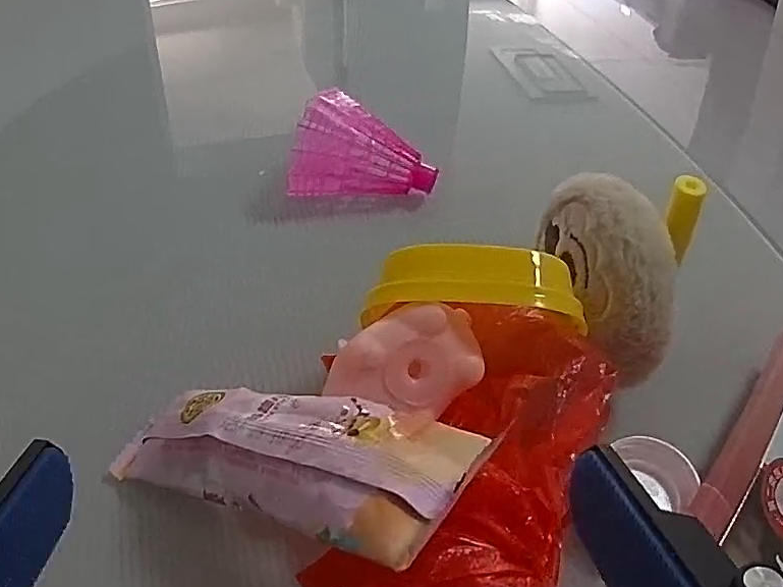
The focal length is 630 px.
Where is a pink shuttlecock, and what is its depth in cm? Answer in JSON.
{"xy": [342, 149], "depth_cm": 29.2}
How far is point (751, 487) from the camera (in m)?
0.132
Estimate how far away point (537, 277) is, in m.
0.175
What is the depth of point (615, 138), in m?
0.355
